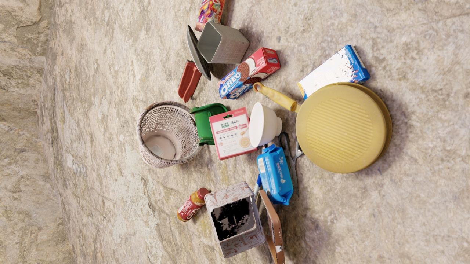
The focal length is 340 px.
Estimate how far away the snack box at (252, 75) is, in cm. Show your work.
Opposite edges: (219, 96), (276, 53)
True size: about 20.1 cm
Size in the image = sqrt((276 - 219)^2 + (96 - 53)^2) = 71 px
Distance = focal length * true size / size in the image = 340 * 20.1 / 71 = 96.3 cm
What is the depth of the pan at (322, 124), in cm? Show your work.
Opposite edges: (253, 85), (388, 145)
True size: about 33.7 cm
Size in the image = sqrt((388 - 253)^2 + (145 - 85)^2) = 148 px
Distance = focal length * true size / size in the image = 340 * 33.7 / 148 = 77.4 cm
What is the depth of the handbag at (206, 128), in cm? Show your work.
Opposite edges: (210, 103), (210, 145)
True size: about 12.6 cm
Size in the image = 145 - 103 = 42 px
Distance = focal length * true size / size in the image = 340 * 12.6 / 42 = 102.0 cm
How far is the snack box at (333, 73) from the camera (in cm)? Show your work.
Opposite edges: (301, 94), (361, 60)
True size: about 15.6 cm
Size in the image = sqrt((361 - 301)^2 + (94 - 60)^2) = 69 px
Distance = focal length * true size / size in the image = 340 * 15.6 / 69 = 76.9 cm
